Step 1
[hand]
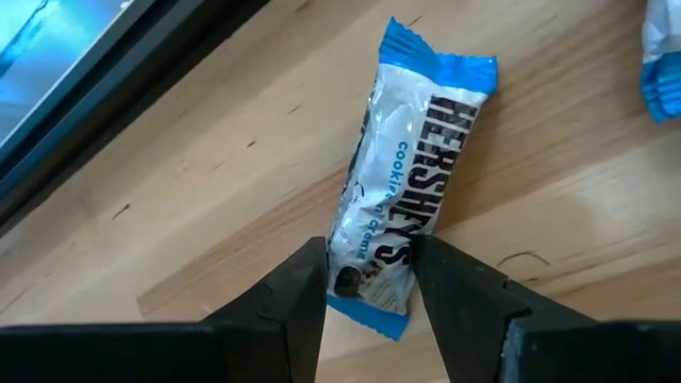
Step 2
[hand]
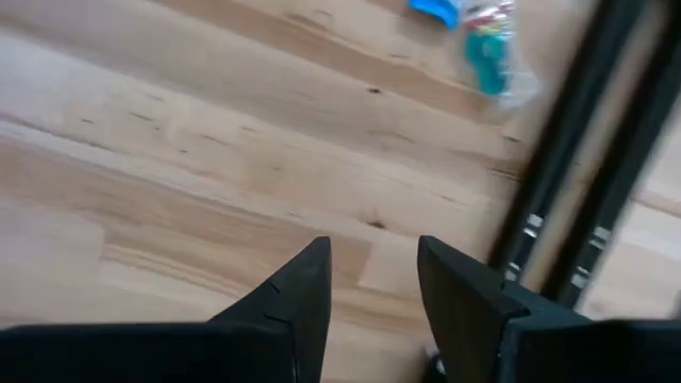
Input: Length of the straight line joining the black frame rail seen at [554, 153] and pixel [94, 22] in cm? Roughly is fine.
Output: 30 cm
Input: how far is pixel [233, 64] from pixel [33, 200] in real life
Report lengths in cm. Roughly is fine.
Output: 15 cm
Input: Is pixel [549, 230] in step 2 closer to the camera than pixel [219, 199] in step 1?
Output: no
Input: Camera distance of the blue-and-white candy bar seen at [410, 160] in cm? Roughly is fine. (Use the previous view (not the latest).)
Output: 9 cm
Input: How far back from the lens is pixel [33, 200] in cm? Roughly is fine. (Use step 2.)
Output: 21 cm
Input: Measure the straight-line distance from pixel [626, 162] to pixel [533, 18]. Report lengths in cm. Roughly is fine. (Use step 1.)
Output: 4 cm
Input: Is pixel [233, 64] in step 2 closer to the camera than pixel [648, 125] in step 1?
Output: no
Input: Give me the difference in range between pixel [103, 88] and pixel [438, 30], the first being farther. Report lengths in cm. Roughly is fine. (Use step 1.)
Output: 4 cm
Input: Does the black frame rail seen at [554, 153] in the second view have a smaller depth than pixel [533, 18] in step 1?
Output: no
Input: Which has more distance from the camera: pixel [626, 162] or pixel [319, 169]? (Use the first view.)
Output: pixel [319, 169]
